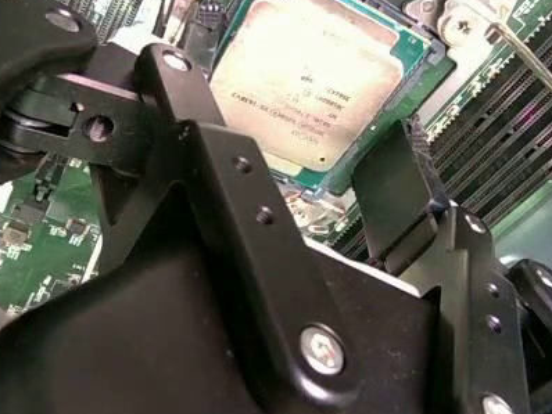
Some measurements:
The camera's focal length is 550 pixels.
Would pixel [430, 229] be more than 200 millimetres from the camera in this shot? Reply YES or NO. NO
Would pixel [67, 254] be more than 80 millimetres from the camera in this shot? Reply YES or NO. YES
Would pixel [312, 195] be more than 300 millimetres from the camera in this shot? Reply YES or NO. NO
Would pixel [175, 219] be more than 50 millimetres from the camera in this shot? Reply YES or NO. YES
Would pixel [433, 276] be more than 50 millimetres from the camera in this shot? Reply YES or NO. YES
